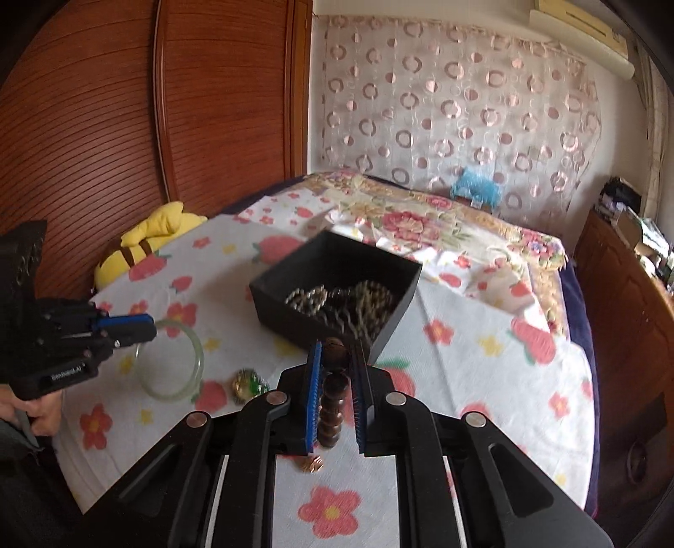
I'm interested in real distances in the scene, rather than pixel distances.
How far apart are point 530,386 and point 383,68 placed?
85.37 inches

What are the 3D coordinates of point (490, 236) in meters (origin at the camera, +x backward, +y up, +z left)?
(-1.028, 0.220, -0.714)

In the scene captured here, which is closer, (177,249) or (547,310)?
(177,249)

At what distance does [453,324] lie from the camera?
275 millimetres

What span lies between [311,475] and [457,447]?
14.4cm

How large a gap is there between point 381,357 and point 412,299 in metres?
0.094

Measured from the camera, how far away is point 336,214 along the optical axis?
3.300ft

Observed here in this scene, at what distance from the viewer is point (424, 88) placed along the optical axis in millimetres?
1428

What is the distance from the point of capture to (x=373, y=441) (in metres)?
0.065

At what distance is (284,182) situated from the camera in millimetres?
1248

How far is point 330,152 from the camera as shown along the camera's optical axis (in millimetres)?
2114

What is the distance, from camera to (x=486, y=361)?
234 mm

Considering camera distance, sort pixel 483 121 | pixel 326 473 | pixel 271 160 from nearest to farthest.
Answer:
1. pixel 326 473
2. pixel 271 160
3. pixel 483 121

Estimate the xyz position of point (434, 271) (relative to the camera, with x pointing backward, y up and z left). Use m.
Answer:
(-0.803, 0.042, -0.320)

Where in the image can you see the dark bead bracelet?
(333, 404)

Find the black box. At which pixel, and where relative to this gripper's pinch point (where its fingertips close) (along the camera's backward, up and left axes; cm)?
[338, 291], offset (-15.6, 2.8, -0.1)

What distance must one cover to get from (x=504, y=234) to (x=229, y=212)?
49.00 inches

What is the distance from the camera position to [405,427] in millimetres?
64

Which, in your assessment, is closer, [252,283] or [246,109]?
[252,283]
